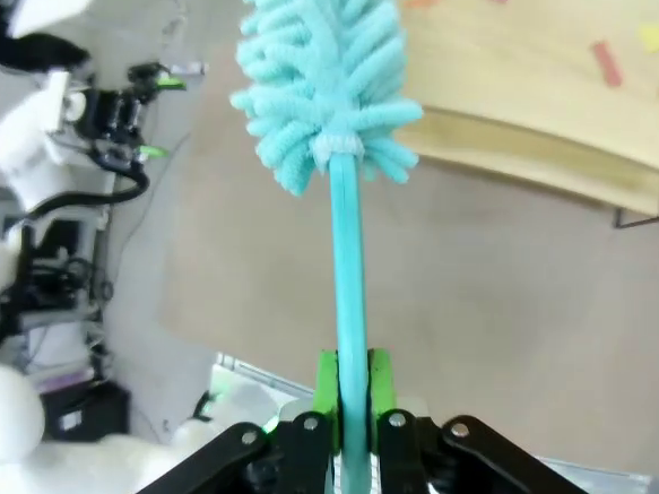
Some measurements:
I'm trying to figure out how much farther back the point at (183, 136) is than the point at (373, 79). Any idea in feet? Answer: around 5.7 feet
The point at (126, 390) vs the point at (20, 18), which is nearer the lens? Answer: the point at (20, 18)
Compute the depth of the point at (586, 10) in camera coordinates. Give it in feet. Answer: around 0.8 feet
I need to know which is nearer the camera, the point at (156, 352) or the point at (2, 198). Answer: the point at (2, 198)
